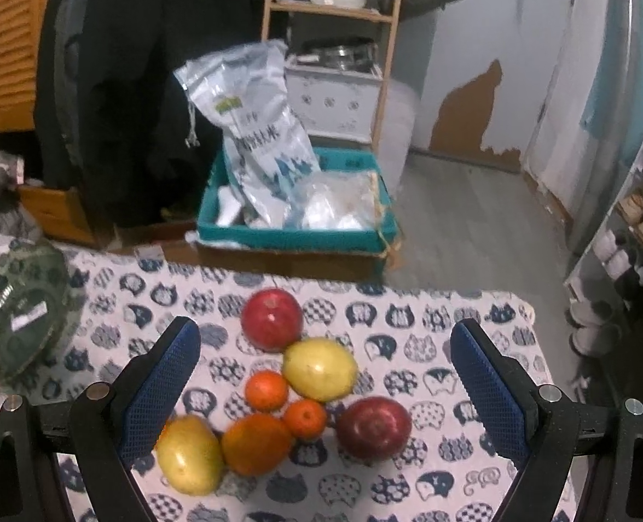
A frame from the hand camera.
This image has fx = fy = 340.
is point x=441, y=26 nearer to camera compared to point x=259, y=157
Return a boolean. False
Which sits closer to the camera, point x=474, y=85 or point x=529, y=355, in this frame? Point x=529, y=355
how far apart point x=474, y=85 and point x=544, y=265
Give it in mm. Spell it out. Nine hundred sixteen millimetres
